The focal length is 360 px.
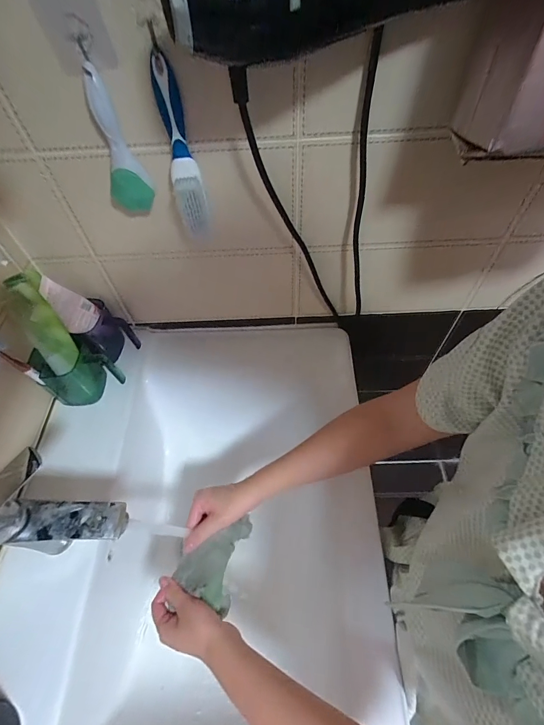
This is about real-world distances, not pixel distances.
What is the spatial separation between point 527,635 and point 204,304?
565 millimetres

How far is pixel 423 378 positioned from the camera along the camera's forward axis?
14.15 inches

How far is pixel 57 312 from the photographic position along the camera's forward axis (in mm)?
507

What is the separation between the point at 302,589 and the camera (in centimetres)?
54.2

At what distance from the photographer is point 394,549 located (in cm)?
45.7

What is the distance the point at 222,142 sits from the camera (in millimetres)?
402

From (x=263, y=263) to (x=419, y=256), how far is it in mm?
239

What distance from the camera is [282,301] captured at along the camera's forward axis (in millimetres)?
626

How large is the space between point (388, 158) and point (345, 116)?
71mm

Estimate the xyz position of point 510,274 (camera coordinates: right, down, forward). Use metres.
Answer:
(0.385, -0.142, 0.575)

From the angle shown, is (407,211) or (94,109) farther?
(407,211)

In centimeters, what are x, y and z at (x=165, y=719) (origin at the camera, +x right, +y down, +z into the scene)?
(-13.4, 45.1, 44.9)

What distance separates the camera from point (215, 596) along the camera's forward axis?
44.2cm

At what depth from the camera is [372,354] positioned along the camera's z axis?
746 mm

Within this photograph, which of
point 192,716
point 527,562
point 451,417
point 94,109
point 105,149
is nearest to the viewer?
point 527,562

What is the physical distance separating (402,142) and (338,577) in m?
0.596

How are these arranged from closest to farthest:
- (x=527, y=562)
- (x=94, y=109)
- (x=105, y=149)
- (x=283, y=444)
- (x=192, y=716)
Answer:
(x=527, y=562) < (x=94, y=109) < (x=105, y=149) < (x=192, y=716) < (x=283, y=444)

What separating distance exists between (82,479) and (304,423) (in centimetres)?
41.7

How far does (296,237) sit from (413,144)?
16.9 centimetres

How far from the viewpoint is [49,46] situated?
0.334 metres

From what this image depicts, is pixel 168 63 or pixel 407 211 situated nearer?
pixel 168 63

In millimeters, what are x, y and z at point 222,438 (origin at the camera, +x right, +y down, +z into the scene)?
(-102, 156, 733)

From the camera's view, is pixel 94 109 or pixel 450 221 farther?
pixel 450 221
